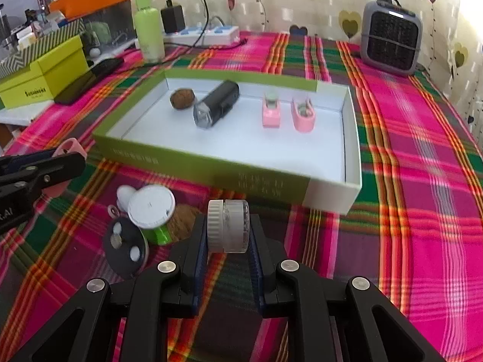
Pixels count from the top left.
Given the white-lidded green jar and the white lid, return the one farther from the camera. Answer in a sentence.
Of the two, the white-lidded green jar and the white lid, the farther is the white-lidded green jar.

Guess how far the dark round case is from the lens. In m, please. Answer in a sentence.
Relative to the camera, the dark round case sits at a depth of 0.145 metres.

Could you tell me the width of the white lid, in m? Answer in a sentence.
The white lid measures 0.021 metres across.

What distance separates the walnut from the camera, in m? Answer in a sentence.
From the lens, the walnut is about 0.146 metres away.

